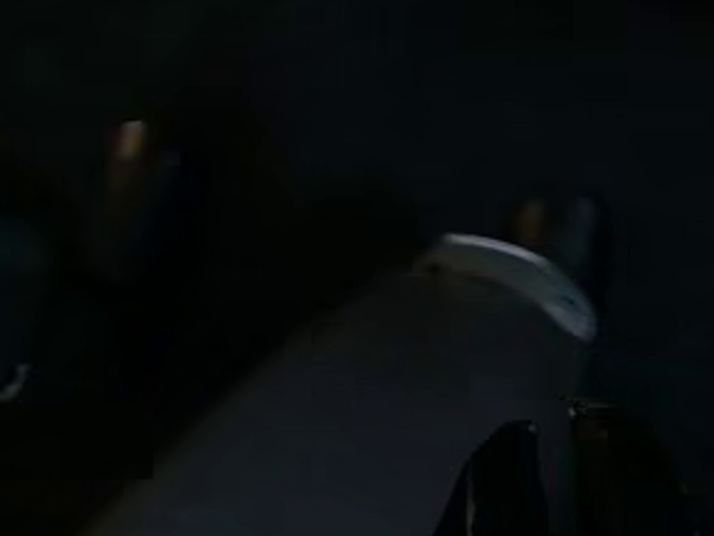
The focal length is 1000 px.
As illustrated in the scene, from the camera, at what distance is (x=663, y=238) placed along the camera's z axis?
600 millimetres

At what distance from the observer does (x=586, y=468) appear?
87 millimetres

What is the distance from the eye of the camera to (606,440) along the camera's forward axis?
91 millimetres

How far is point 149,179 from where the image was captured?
65.3 cm
